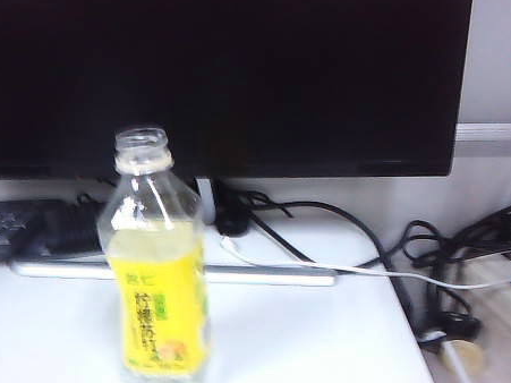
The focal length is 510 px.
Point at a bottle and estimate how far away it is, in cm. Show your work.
Location: (148, 223)
Edge pixels: (110, 264), (201, 259)
Size in pixels = sqrt((201 - 110)**2 + (264 - 259)**2) = 91 px
Actual size ~ 5.3 cm
Depth = focal length * actual size / size in pixels = 510 * 5.3 / 91 = 29.7 cm
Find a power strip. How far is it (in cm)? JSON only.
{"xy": [509, 304], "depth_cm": 47.2}
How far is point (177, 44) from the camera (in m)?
0.448
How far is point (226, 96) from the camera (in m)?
0.459
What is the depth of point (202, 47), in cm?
44.5
